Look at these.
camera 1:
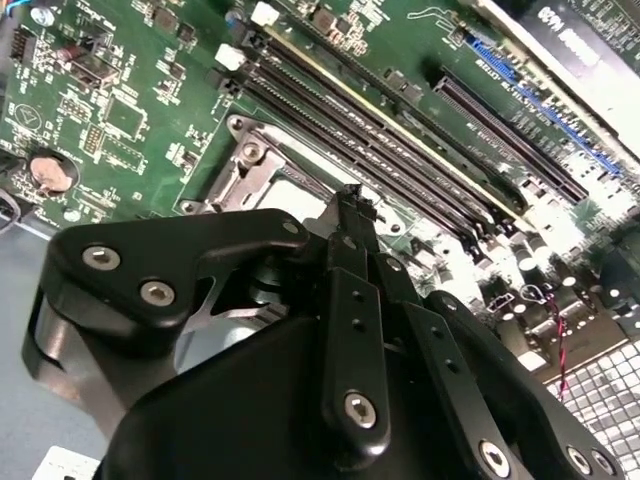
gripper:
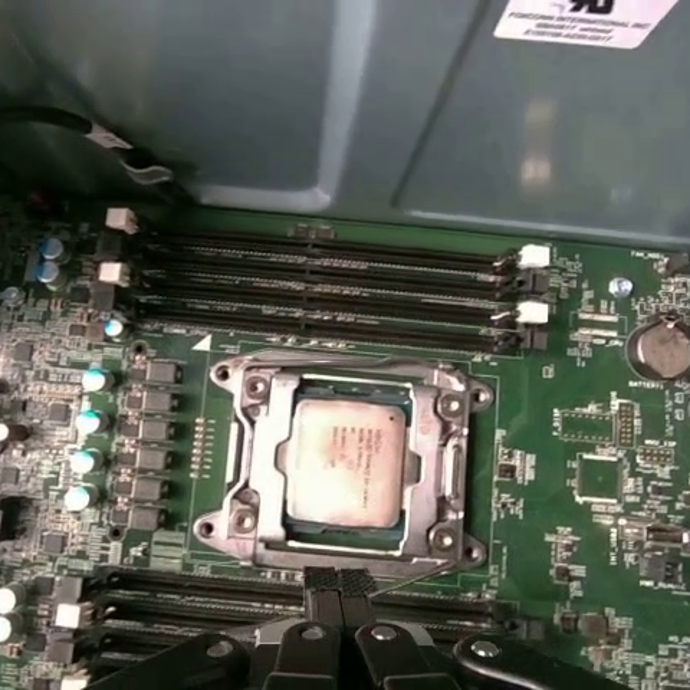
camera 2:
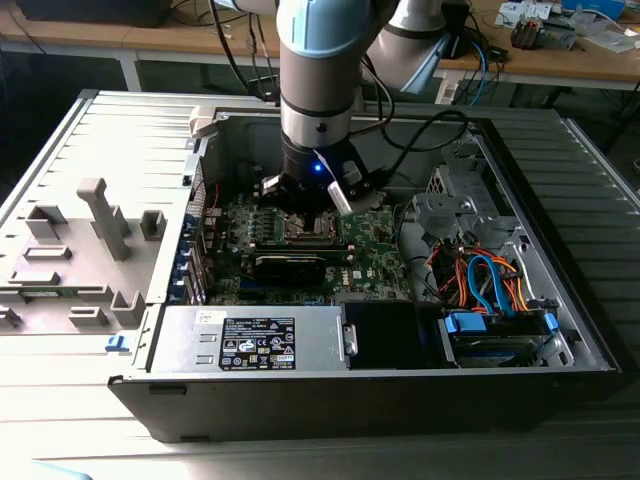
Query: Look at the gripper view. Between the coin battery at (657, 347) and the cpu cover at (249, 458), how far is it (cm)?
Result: 15
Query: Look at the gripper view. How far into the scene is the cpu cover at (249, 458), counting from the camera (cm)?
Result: 20
